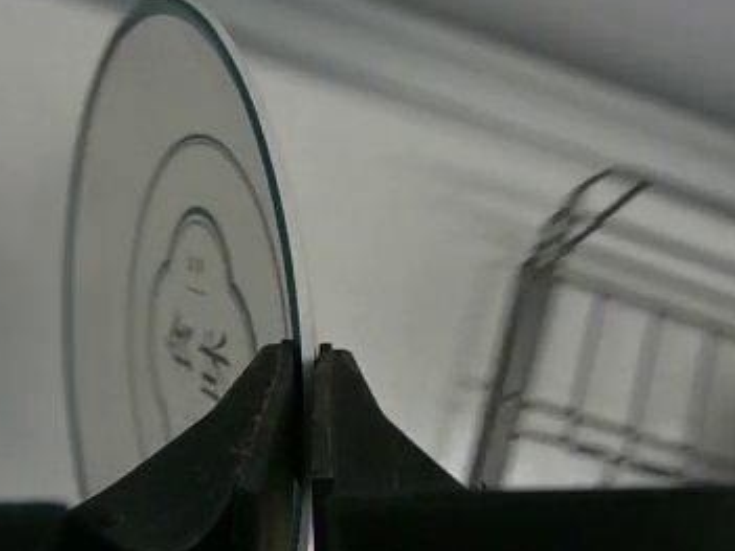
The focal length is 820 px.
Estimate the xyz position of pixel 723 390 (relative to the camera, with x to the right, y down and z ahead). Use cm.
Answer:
(17.2, 5.5, 40.1)

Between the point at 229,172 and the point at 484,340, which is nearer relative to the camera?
the point at 229,172

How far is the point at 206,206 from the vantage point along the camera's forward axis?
6.82 inches

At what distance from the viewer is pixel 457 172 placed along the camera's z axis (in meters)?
0.39

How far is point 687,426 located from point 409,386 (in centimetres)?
13.8

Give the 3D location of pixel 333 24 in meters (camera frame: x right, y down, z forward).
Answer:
(-0.016, -0.118, 0.381)

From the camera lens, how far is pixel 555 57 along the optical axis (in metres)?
0.41

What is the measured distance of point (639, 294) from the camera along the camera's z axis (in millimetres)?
397

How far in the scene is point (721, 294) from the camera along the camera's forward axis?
407mm

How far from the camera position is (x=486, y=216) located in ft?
1.26

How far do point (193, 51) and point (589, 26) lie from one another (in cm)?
28.5

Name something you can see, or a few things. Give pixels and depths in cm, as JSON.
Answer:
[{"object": "ringed plate", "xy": [168, 334], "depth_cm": 19.6}]

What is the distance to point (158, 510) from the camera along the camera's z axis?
2.96 inches

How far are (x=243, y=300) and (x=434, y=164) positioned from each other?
9.11 inches

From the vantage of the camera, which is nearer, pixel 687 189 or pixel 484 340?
pixel 484 340

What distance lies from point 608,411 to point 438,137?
0.15 m

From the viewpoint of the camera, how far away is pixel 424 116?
1.264 ft

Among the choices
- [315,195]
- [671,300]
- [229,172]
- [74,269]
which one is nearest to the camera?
[229,172]
